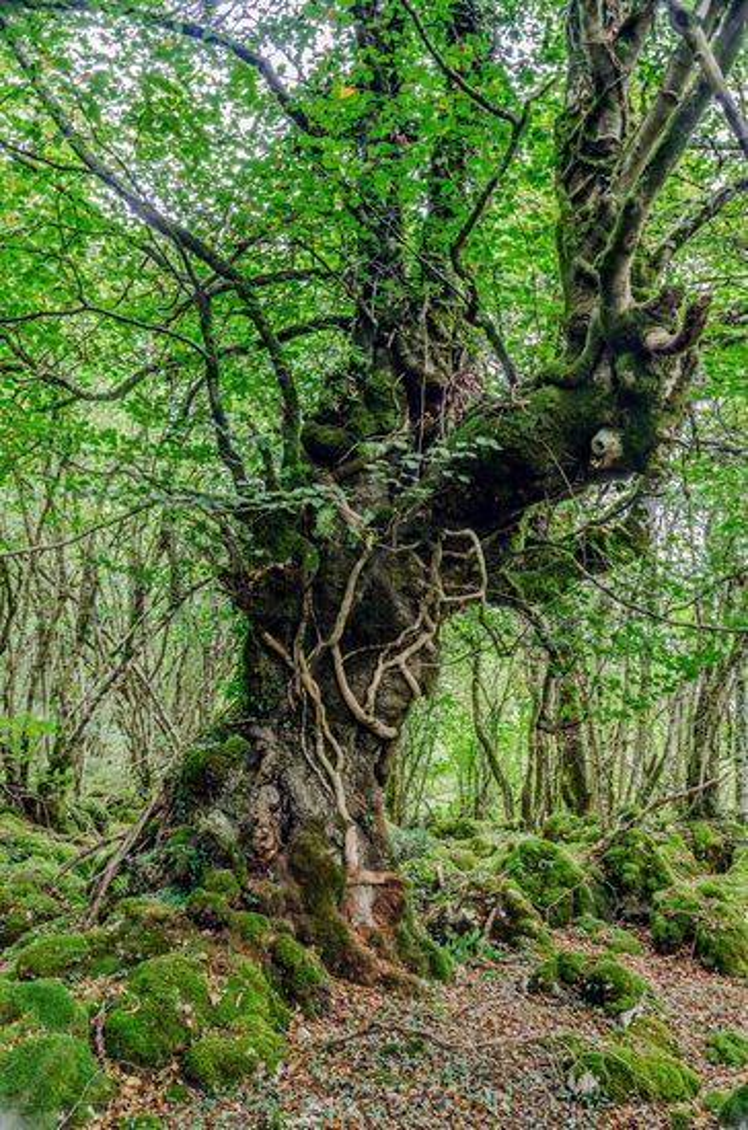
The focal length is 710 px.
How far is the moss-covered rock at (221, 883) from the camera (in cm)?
491.8
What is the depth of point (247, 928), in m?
4.785
